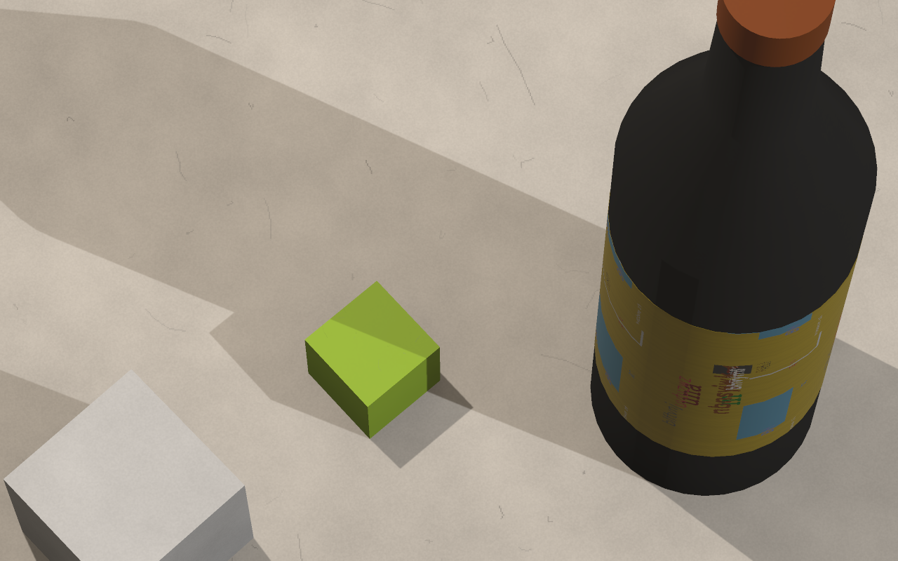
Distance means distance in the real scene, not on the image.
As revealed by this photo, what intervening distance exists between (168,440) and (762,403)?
0.189m

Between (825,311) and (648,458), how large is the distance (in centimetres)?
12.9

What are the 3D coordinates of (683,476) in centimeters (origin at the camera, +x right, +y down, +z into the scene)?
(7.7, 6.4, 117.0)

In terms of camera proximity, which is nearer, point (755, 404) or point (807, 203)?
point (807, 203)

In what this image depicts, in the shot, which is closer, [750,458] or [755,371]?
[755,371]

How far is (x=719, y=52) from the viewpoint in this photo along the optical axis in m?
0.945

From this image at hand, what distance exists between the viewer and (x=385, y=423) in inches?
46.96

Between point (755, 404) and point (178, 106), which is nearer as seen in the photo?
point (755, 404)

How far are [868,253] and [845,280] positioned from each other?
0.166 meters

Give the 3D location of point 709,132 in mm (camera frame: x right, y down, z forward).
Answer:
(72, -41, 979)

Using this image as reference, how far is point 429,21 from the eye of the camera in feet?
4.103

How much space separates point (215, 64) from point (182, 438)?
0.547 ft

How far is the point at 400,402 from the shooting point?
3.891 feet

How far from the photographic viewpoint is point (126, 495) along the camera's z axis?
1.128m

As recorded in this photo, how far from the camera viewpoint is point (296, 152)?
1232 mm

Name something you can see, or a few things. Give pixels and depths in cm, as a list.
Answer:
- bottle [729, 252]: 100.3 cm
- cube [373, 359]: 117.0 cm

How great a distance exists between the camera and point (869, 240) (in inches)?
48.01

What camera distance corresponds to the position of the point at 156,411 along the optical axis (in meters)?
1.139
